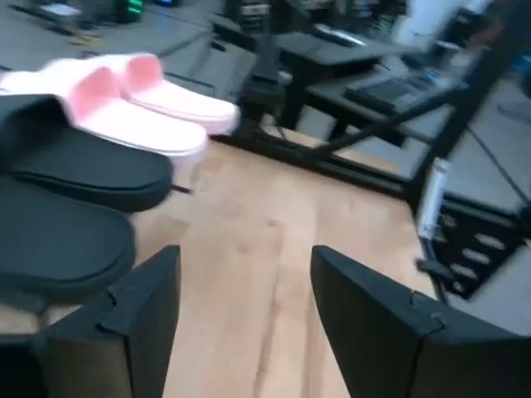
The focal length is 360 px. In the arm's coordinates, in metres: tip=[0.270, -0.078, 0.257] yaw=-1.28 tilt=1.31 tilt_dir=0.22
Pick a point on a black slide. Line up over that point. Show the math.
Black slide: pixel (115, 176)
Where the gripper would land: below the image
Gap right in the image ≈ -0.074 m
Gap up in the image ≈ 0.177 m
Image right, in the arm's axes = (cos(yaw), sin(yaw)) = (cos(-1.28), sin(-1.28)) = (0.287, -0.958)
Image up, in the arm's axes = (-sin(yaw), cos(yaw)) = (0.958, 0.287)
Move = gap right × image right + gap up × image up = -0.074 × (0.287, -0.958) + 0.177 × (0.958, 0.287) = (0.148, 0.122) m
Target = tip + move = (0.270, -0.078) + (0.148, 0.122) = (0.418, 0.044) m
Distance to move = √(0.148² + 0.122²) = 0.192 m
Lined up before the move (within 0.02 m)? 0.192 ≥ 0.02, so no
